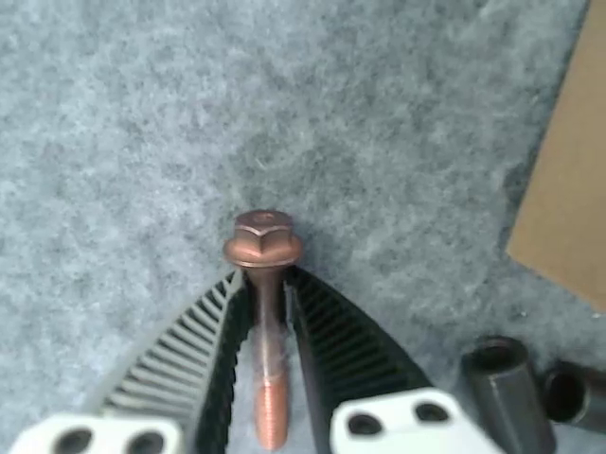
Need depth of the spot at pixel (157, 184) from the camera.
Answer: approximately 0.114 metres
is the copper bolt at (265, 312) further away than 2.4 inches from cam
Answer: yes
